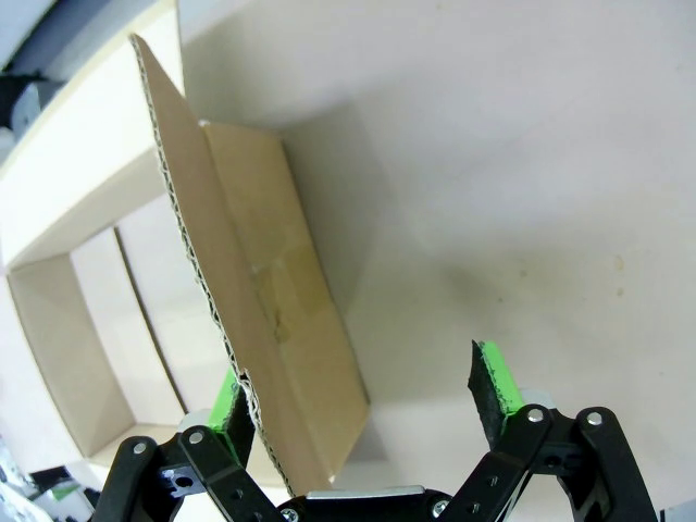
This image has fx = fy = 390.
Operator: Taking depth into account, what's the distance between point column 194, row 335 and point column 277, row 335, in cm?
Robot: 19.1 cm
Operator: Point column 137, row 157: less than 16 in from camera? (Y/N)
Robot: Y
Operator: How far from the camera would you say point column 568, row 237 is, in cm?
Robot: 25.3 cm
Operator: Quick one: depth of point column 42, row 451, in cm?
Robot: 36.7 cm
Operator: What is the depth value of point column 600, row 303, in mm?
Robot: 254 mm
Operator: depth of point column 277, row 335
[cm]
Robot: 23.4 cm
